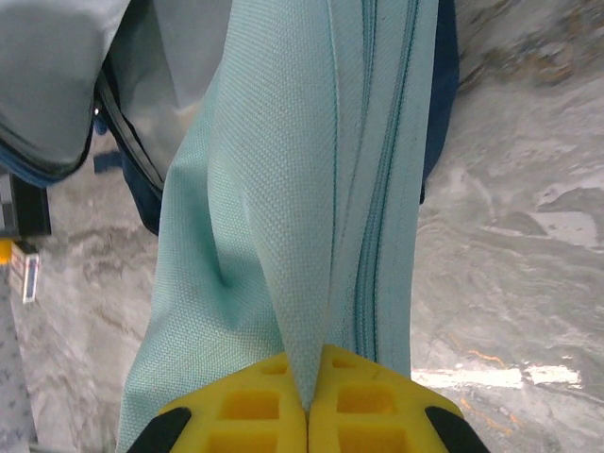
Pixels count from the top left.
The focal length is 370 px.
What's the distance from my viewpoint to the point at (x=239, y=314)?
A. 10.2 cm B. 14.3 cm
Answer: A. 10.2 cm
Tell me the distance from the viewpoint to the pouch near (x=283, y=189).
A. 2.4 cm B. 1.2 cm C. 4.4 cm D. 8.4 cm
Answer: D. 8.4 cm
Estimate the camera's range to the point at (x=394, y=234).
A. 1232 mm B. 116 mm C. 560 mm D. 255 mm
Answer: B. 116 mm
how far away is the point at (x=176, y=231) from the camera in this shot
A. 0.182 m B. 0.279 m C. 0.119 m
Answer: C. 0.119 m
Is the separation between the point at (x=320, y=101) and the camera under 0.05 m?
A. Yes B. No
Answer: B. No
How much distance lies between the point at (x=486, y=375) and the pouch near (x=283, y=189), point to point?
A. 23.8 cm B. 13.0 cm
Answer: A. 23.8 cm
